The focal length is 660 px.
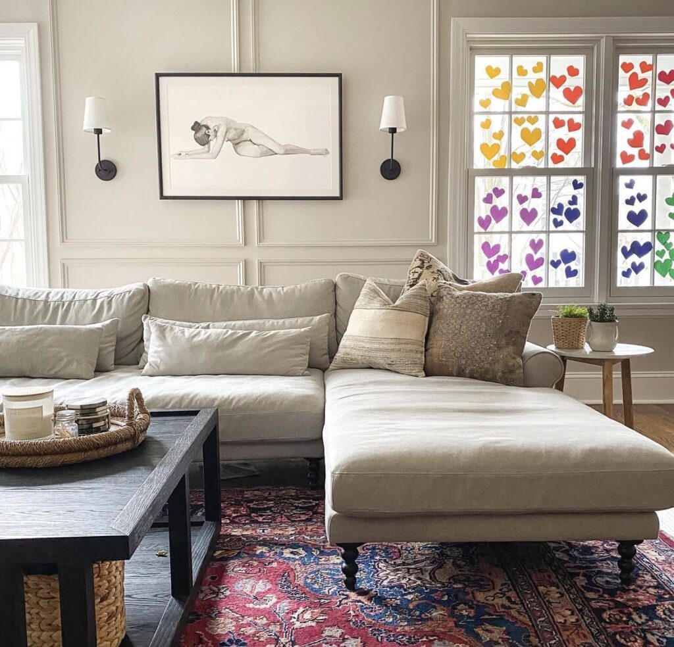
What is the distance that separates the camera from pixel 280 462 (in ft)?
9.96

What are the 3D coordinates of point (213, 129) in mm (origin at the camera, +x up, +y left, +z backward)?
(1135, 723, -3865)

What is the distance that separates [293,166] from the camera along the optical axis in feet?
12.8

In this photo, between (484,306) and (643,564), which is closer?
(643,564)

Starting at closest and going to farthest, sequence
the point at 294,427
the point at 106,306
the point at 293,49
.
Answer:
the point at 294,427, the point at 106,306, the point at 293,49

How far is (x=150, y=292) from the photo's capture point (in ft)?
10.5

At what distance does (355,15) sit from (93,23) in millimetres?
1511

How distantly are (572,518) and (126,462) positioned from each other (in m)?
1.17

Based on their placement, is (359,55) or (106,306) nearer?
(106,306)

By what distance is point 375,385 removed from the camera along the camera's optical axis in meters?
2.54

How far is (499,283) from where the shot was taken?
296 centimetres

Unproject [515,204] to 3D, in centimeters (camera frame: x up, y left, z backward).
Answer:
(74, -111, -411)

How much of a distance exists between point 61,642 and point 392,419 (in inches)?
43.0

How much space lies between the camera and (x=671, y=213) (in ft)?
13.6

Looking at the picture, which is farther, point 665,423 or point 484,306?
point 665,423

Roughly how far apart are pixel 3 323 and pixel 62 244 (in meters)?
0.99

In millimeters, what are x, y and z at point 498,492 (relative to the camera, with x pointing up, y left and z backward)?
(-440, -419, -1713)

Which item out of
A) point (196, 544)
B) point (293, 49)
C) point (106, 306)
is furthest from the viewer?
point (293, 49)

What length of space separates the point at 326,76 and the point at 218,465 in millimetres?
2547

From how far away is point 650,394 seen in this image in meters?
4.17

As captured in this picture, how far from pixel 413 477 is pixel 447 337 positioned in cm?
113

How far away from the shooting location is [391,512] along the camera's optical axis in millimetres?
1712

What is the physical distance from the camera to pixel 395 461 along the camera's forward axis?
1.71 m
